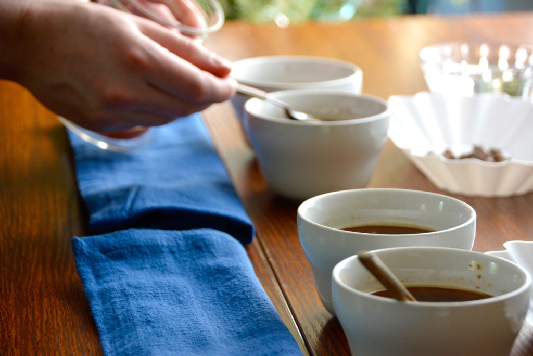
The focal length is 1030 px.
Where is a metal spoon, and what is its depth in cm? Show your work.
Location: (275, 102)
Edge pixels: (238, 85), (319, 119)
Apparent span = sqrt((319 - 238)^2 + (119 - 85)^2) = 88 px
True span: about 6.6 cm
Depth = focal length * true span / apparent span = 1030 * 6.6 / 88 = 77.2 cm
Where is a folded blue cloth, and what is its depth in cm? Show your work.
Location: (160, 184)
Edge pixels: (77, 173), (236, 194)
Apparent span = sqrt((236 - 77)^2 + (194 - 173)^2) = 160 px
True span: about 11.3 cm
Depth = focal length * true span / apparent span = 1030 * 11.3 / 160 = 72.7 cm
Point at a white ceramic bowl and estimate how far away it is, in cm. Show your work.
Location: (377, 213)
Edge pixels: (301, 238), (473, 211)
Apparent span = sqrt((473 - 301)^2 + (238 - 211)^2) = 174 px
True span: about 9.7 cm
Depth = focal length * true span / apparent span = 1030 * 9.7 / 174 = 57.4 cm
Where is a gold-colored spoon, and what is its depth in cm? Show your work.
Location: (385, 276)
Edge pixels: (362, 253), (411, 301)
Apparent span = sqrt((411 - 362)^2 + (301 - 253)^2) = 69 px
True span: about 3.2 cm
Depth = focal length * true span / apparent span = 1030 * 3.2 / 69 = 47.8 cm
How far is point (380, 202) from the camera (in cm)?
58.5
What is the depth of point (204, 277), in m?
0.587
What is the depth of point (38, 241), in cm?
65.8
